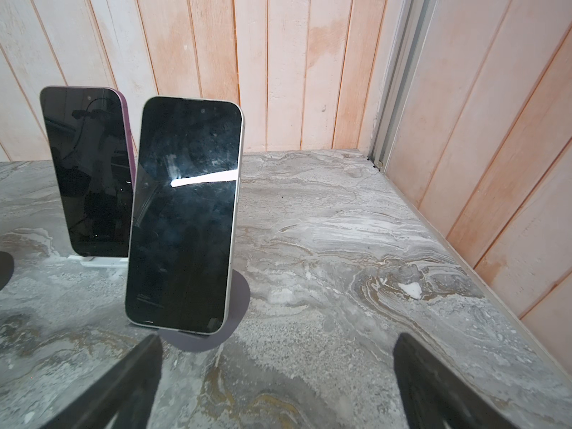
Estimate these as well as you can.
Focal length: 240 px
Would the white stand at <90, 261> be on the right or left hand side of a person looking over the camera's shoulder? left
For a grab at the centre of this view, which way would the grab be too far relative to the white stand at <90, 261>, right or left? right
